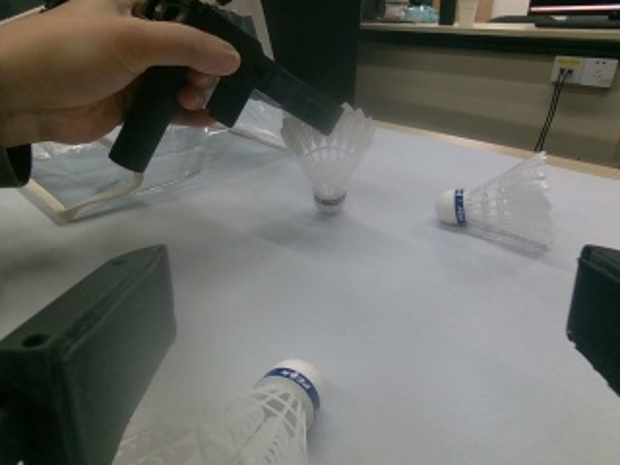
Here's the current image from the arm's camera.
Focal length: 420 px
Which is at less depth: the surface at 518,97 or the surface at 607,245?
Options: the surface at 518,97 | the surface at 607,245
the surface at 607,245
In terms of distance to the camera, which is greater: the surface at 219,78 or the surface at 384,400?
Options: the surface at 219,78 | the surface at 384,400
the surface at 219,78
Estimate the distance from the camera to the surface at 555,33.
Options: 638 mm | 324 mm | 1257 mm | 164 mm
1257 mm
